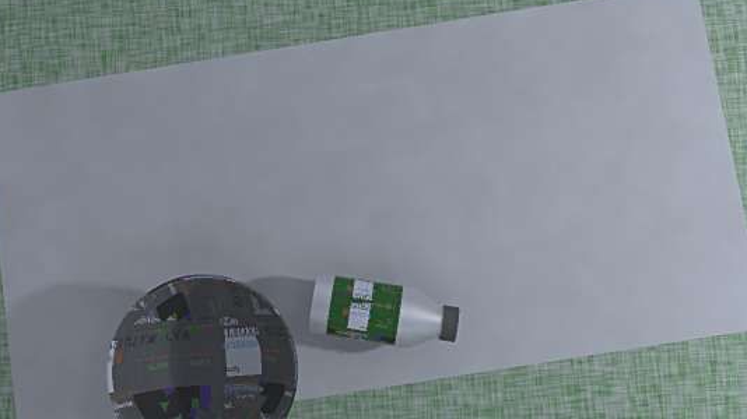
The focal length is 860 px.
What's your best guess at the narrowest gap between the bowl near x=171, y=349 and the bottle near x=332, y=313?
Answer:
2.0cm
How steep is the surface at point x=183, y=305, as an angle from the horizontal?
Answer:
54 deg
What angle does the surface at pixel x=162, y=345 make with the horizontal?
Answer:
50 deg
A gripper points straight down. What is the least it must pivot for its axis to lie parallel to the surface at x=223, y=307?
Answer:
39 deg
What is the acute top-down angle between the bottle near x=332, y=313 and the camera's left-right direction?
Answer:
9 deg
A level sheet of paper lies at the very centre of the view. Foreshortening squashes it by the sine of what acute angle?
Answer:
86 deg
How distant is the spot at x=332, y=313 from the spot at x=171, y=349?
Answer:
15.5cm
